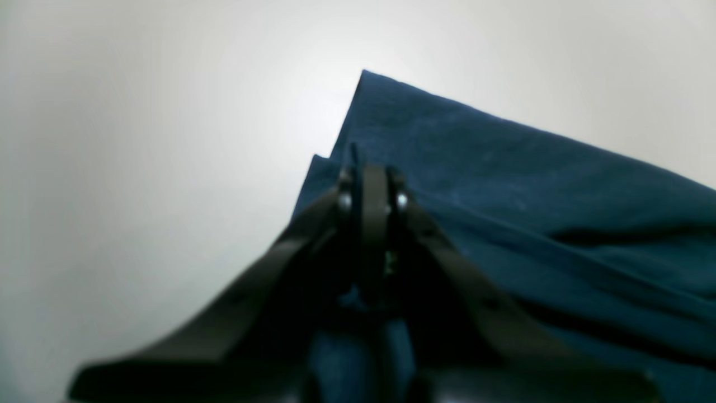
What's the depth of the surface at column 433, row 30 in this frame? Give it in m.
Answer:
0.164m
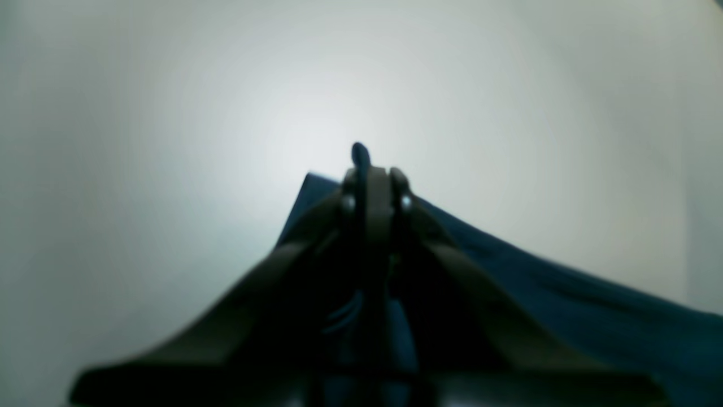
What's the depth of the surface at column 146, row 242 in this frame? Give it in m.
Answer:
0.130m
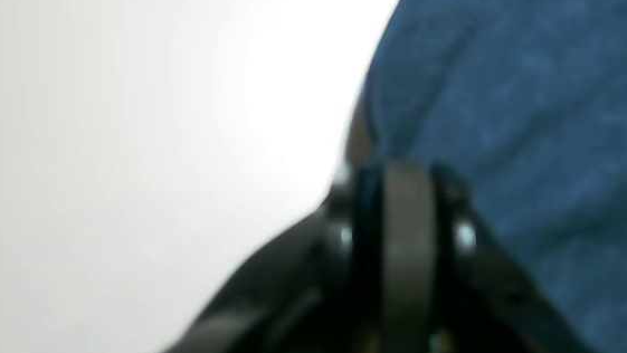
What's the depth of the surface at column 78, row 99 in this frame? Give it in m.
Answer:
0.121m
